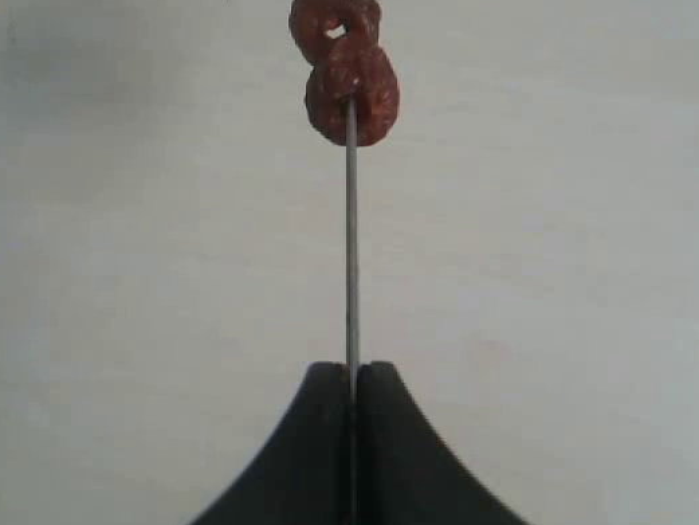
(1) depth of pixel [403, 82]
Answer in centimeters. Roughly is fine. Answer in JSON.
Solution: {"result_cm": 26}
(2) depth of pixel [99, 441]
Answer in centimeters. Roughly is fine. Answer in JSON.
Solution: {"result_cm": 25}
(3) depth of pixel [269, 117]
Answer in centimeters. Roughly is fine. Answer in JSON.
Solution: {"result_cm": 26}
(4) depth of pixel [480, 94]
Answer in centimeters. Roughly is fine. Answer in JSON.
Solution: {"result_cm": 26}
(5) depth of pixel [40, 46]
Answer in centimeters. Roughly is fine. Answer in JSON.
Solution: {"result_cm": 26}
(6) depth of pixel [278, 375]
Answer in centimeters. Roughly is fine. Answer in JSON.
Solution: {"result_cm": 25}
